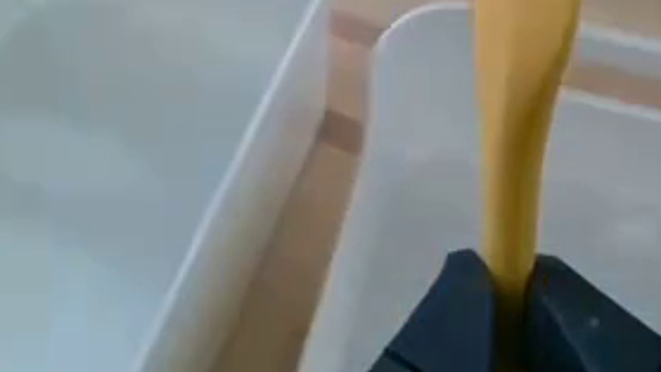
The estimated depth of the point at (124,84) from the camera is 11.9 inches.
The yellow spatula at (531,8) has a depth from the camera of 4.0 inches.
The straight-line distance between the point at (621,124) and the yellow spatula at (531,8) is 7.2 inches.
